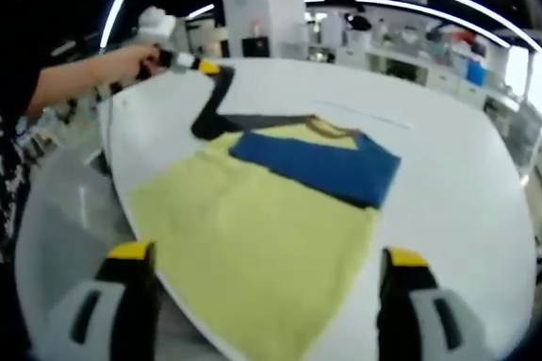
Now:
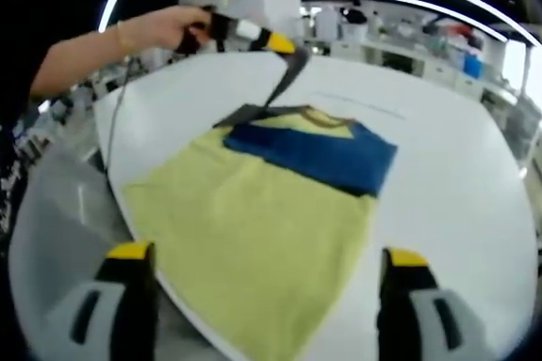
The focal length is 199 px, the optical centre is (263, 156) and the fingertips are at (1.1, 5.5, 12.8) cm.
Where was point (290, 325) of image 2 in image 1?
[291, 332]
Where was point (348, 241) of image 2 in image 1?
[350, 253]
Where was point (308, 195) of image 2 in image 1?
[312, 206]
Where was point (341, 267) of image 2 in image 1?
[343, 278]
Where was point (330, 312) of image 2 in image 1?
[331, 321]
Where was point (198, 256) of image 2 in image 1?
[201, 262]
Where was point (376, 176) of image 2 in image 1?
[379, 188]
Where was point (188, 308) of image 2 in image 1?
[191, 312]
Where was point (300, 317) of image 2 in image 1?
[301, 325]
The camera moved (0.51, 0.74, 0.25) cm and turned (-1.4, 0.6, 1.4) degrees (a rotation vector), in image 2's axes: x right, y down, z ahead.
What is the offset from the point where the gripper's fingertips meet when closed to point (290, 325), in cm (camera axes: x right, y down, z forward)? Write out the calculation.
In image 1: (291, 332)
Lens distortion: too large to triangulate
Depth by eye ≈ 13.3 cm
Right of the camera ≈ 2.4 cm
Down from the camera ≈ 15.6 cm
Offset = (right, down, depth) − fingertips = (2.4, 15.6, 13.3) − (1.1, 5.5, 12.8) = (1.3, 10.1, 0.5) cm
Between the fingers? no
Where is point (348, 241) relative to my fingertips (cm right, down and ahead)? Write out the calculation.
In image 1: (350, 253)
Lens distortion: too large to triangulate
Depth by eye ≈ 19.7 cm
Right of the camera ≈ 9.6 cm
Down from the camera ≈ 9.8 cm
Offset = (right, down, depth) − fingertips = (9.6, 9.8, 19.7) − (1.1, 5.5, 12.8) = (8.5, 4.3, 6.9) cm
Between the fingers? no
